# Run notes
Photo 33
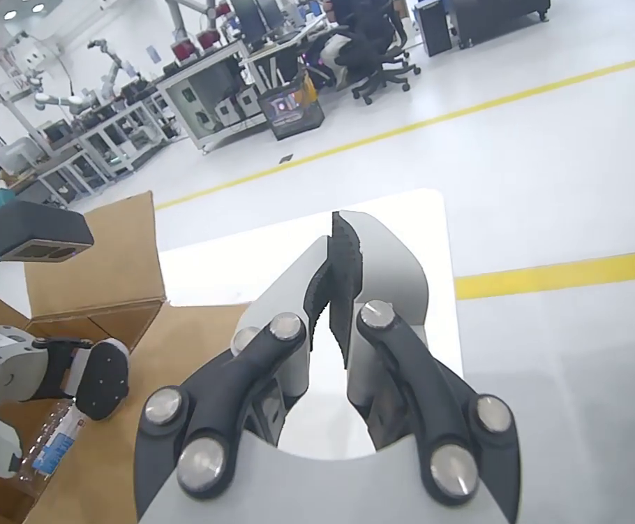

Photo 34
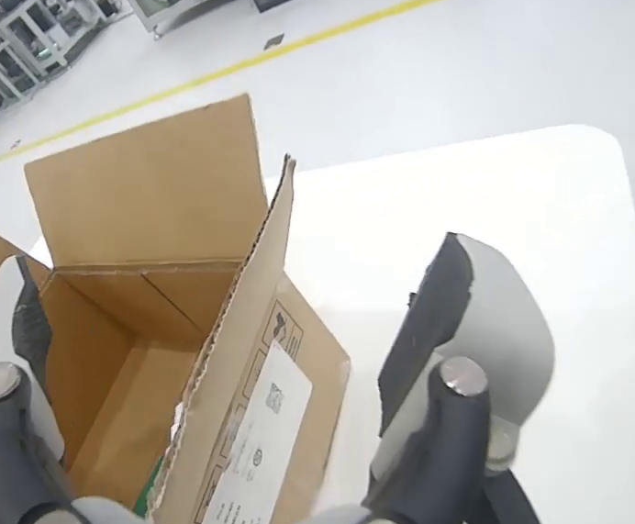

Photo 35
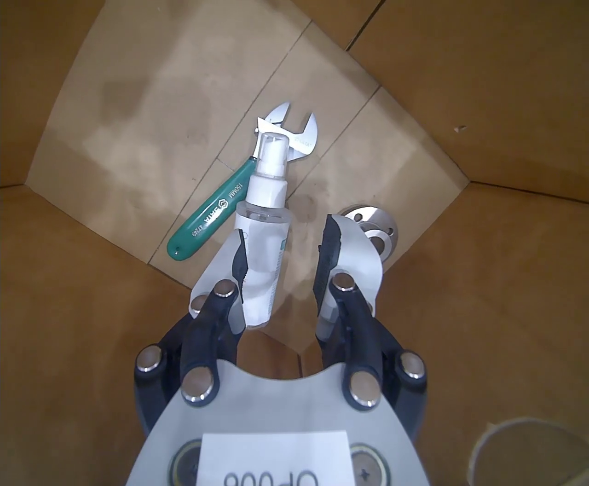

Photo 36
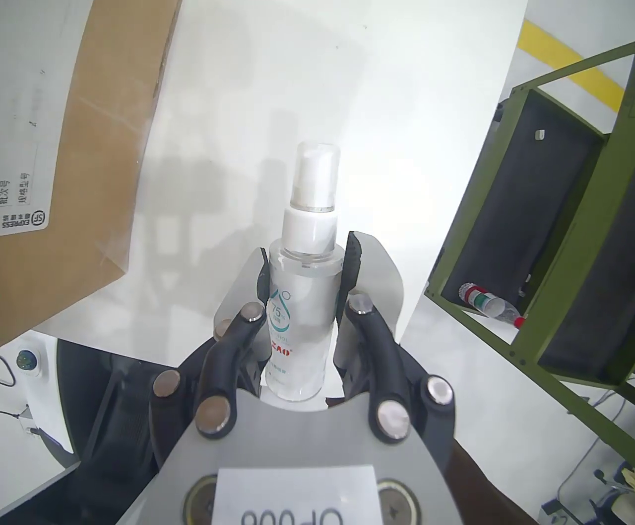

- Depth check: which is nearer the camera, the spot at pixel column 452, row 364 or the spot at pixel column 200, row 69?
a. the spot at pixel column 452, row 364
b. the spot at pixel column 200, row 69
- b
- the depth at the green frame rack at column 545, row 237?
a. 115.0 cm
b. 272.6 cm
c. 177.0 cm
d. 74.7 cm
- d
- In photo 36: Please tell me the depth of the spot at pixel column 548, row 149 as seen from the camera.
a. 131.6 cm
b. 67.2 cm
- b
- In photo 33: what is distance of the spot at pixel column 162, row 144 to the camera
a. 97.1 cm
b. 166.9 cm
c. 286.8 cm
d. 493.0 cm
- d
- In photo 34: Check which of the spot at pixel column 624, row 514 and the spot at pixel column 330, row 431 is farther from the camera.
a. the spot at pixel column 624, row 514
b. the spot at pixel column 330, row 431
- b
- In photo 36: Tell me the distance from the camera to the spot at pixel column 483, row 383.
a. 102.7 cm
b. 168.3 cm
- a
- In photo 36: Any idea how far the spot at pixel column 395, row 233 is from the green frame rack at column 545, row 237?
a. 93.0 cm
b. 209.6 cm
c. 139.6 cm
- a
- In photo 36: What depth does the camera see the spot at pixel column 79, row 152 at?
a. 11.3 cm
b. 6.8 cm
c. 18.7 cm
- a
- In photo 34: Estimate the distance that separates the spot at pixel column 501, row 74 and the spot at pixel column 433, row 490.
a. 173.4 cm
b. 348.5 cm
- a
